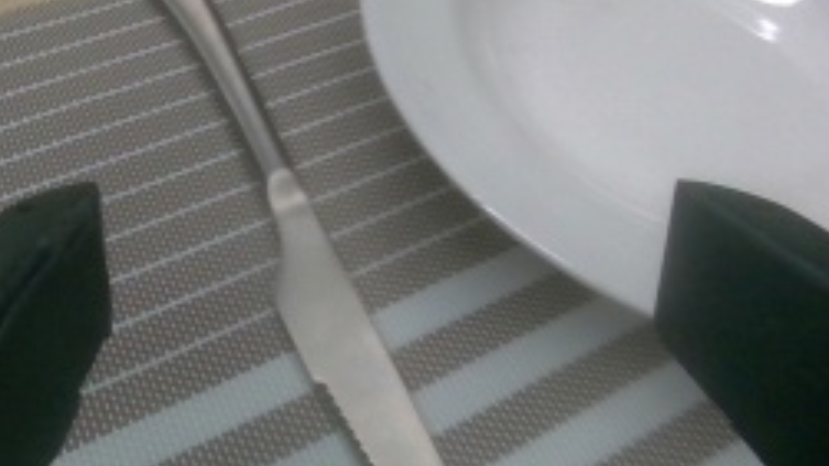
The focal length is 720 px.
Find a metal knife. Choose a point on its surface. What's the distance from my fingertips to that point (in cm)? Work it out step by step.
Where the fingertips would meet: pixel (375, 223), depth ≈ 11.4 cm
Metal knife: pixel (322, 309), depth ≈ 18.5 cm
Ahead = object depth − fingertip depth = 18.5 − 11.4 = 7.1 cm
Right of the fingertips ≈ -0.8 cm
Down from the fingertips ≈ 2.7 cm
Distance = √(ahead² + right² + down²) = √(7.1² + (-0.8)² + 2.7²) = 7.6 cm
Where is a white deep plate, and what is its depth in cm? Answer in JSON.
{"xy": [665, 4], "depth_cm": 25.0}
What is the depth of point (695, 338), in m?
0.09
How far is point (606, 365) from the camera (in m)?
0.18
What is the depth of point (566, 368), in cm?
18.0
